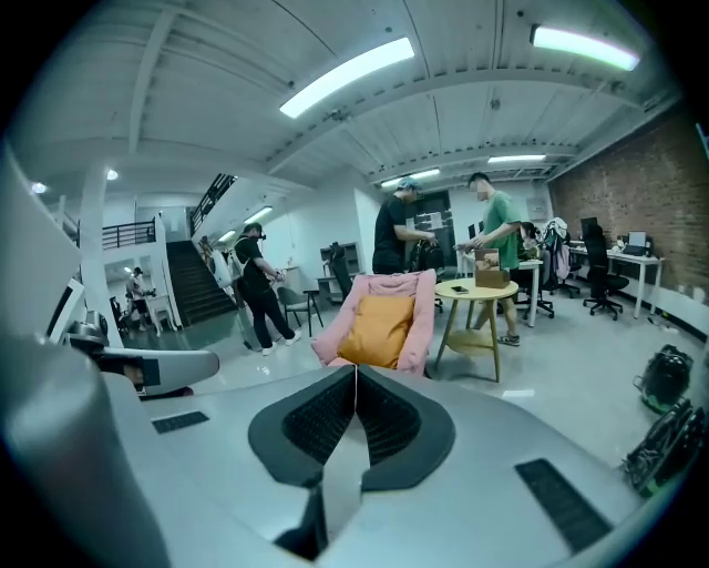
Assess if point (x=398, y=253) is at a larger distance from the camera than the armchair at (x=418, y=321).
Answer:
yes
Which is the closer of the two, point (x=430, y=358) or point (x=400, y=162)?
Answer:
point (x=430, y=358)
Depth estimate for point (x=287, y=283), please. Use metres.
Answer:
3.66 m
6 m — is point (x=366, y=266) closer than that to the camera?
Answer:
yes
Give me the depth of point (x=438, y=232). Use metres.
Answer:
4.53 m
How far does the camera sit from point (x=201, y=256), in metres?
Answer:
4.30 m
